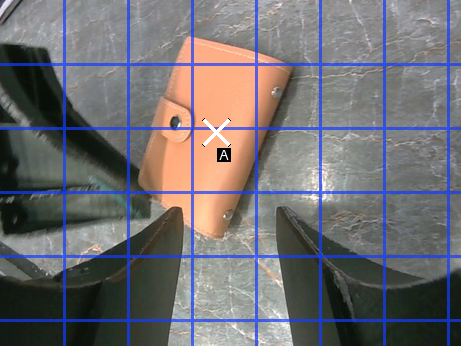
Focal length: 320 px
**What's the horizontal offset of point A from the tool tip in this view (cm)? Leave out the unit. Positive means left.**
0.8

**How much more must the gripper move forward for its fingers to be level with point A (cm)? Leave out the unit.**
5.1

